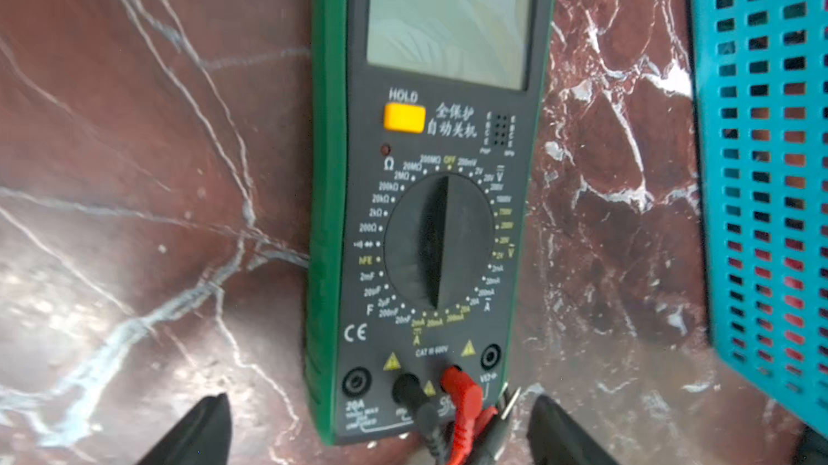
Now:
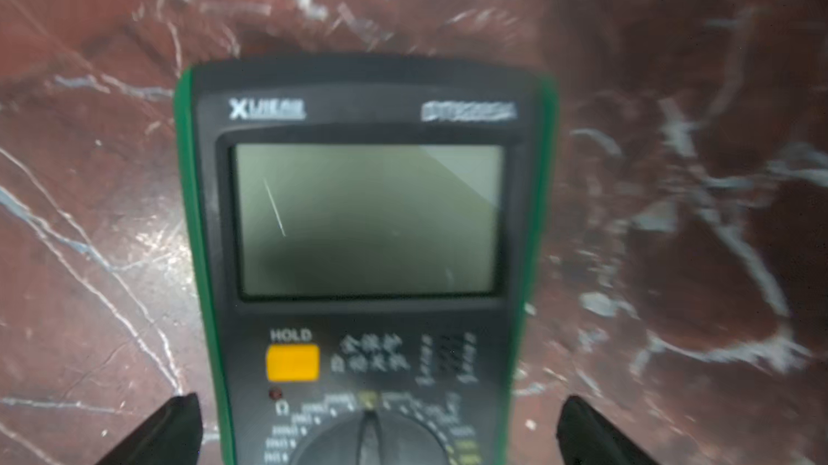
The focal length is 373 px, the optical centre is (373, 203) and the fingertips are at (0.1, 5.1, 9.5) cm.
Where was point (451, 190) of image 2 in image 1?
[504, 11]
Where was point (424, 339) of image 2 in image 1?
[487, 115]
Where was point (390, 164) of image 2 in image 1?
out of view
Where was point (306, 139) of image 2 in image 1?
out of view
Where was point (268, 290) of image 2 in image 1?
[383, 61]
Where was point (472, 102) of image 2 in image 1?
out of view
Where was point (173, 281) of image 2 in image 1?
[259, 87]
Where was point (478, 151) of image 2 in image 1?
out of view
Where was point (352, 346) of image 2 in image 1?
[443, 112]
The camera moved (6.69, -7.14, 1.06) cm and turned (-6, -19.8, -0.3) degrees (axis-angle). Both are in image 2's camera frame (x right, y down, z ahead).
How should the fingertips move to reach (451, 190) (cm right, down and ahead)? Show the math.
Match in image 1: (504, 11)
Lens distortion: small
Without the rotation = (504, 11) rotated by (6, 19.8, 0.3) degrees = (696, -93)
Shift in y = -93 - 190 = -283 px
Pixels from centre = -93 - 203 = -296 px
Depth = (focal length * move down - pixels from centre * move ahead) / shift = (373 * (-7.14) - (-296) * 1.06) / (-283) = (-2663.22 - (-313.76)) / (-283) = -2349.46 / (-283) = 8.3 cm
Right of the camera = (x - centre x) * depth / focal length = (451 - 373) * 8.3 / 373 = 1.7 cm
Down from the camera = (y - centre y) * depth / focal length = (190 - 203) * 8.3 / 373 = -0.3 cm
Offset = (right, down, depth) - fingertips = (1.7, -0.3, 8.3) - (0.1, 5.1, 9.5) = (1.6, -5.4, -1.2) cm
Between the fingers? no
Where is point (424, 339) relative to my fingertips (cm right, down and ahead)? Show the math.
Match in image 1: (487, 115)
Lens distortion: small
Without the rotation = (487, 115) rotated by (6, 19.8, 0.3) degrees = (661, 51)
Shift in y = 51 - 339 = -288 px
Pixels from centre = 51 - 203 = -152 px
Depth = (focal length * move down - pixels from centre * move ahead) / shift = (373 * (-7.14) - (-152) * 1.06) / (-288) = (-2663.22 - (-161.12)) / (-288) = -2502.1 / (-288) = 8.7 cm
Right of the camera ≈ 1.2 cm
Down from the camera ≈ 3.0 cm
Offset = (right, down, depth) - fingertips = (1.2, 3.0, 8.7) - (0.1, 5.1, 9.5) = (1.1, -2.1, -0.8) cm
Between the fingers? no
